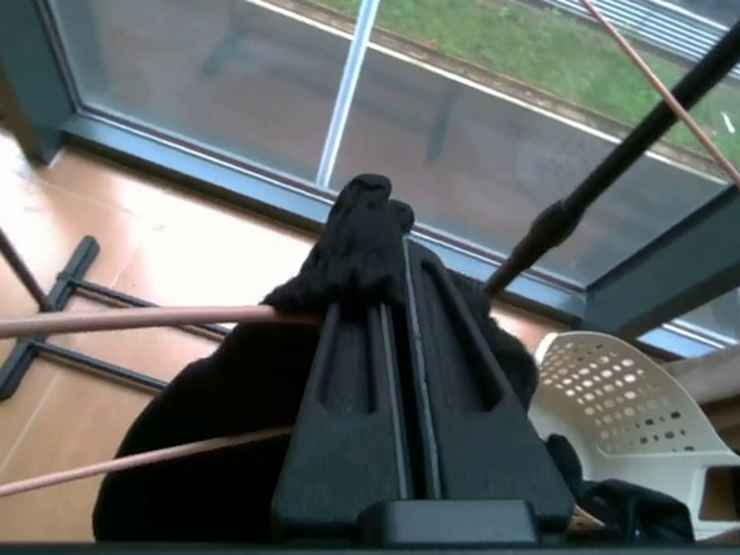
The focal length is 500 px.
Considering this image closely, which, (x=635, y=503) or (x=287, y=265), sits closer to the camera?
(x=635, y=503)

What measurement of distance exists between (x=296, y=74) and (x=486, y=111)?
41.2 cm

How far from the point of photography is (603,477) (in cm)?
119.8

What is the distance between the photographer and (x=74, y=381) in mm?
1041

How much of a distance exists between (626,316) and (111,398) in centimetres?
119.2

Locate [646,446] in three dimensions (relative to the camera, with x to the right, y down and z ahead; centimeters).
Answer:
(60.9, 37.3, 111.7)

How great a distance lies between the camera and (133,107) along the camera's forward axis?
1.287 m

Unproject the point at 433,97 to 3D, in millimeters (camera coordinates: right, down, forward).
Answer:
(131, -372, 1035)

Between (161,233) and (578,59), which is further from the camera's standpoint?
(161,233)

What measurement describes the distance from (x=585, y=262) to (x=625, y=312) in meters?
0.185

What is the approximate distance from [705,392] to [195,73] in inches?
53.95

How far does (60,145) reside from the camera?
1.279m

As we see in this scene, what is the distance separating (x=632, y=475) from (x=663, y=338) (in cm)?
50.4

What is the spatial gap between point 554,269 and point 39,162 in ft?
4.632

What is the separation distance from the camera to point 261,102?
1163 mm

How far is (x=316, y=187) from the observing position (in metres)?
1.368

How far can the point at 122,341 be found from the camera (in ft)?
3.636

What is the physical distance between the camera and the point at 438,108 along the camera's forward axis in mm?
1056

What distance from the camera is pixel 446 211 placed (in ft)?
4.354

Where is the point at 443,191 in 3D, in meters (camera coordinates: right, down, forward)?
(0.182, -0.216, 1.267)
